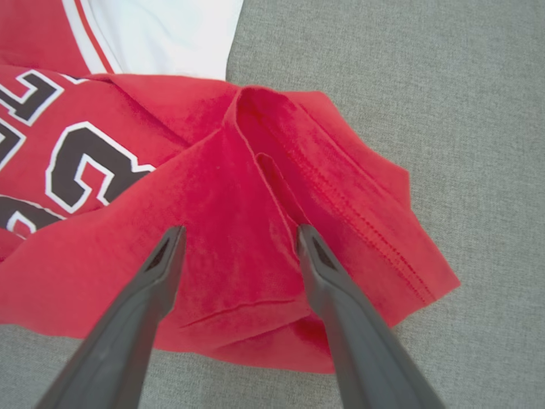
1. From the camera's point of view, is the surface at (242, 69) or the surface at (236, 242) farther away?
the surface at (242, 69)
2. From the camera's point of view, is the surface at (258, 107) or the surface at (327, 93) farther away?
the surface at (327, 93)
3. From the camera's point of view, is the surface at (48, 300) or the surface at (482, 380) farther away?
the surface at (482, 380)
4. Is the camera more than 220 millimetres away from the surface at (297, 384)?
no
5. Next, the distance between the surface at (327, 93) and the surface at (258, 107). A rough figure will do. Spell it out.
sixty-four millimetres
